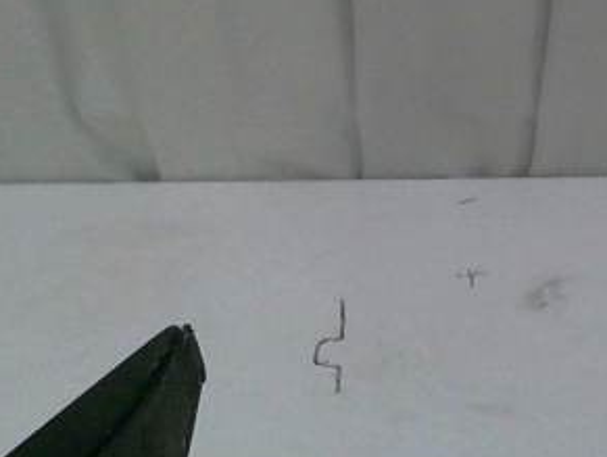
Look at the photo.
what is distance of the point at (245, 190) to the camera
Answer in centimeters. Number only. 61.5
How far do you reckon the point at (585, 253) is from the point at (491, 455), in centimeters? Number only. 17.5
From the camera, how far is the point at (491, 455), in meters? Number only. 0.401
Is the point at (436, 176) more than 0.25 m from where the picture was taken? Yes.
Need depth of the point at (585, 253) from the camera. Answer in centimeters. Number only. 51.9
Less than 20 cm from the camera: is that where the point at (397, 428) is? No.
